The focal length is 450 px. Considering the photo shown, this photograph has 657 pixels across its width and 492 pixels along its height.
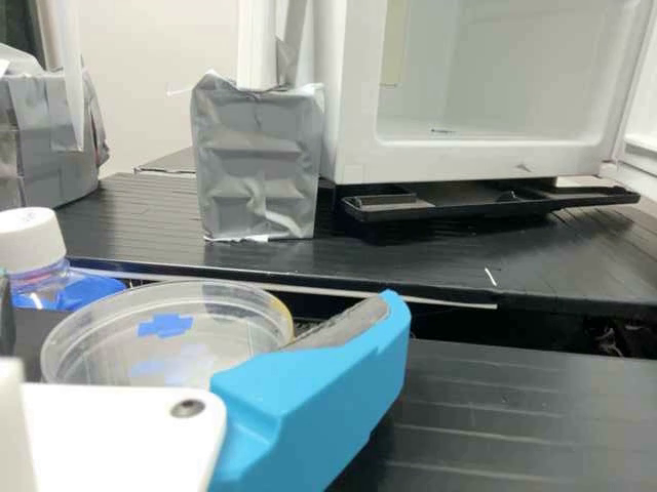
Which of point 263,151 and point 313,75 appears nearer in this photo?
point 263,151

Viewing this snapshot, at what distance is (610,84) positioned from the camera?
46.9cm

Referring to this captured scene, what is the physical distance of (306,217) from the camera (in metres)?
0.365

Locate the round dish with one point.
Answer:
(221, 333)

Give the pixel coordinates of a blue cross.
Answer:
(165, 326)

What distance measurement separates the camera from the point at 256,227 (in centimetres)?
36.0

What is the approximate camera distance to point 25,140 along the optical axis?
370 millimetres

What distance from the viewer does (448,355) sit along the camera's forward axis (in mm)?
214

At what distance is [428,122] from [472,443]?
1.663ft

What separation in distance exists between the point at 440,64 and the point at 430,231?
0.404 m

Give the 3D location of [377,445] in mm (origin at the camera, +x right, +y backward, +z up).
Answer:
(16, -161, -72)

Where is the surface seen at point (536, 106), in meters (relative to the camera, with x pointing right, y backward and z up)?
(0.250, -0.555, 0.172)

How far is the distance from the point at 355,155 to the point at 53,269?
22.9cm

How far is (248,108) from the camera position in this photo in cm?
32.8

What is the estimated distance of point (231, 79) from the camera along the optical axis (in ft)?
1.076

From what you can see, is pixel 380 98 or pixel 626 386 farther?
pixel 380 98

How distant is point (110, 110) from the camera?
1148 mm

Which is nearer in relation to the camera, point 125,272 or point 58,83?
point 125,272

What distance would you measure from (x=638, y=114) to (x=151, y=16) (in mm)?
1048
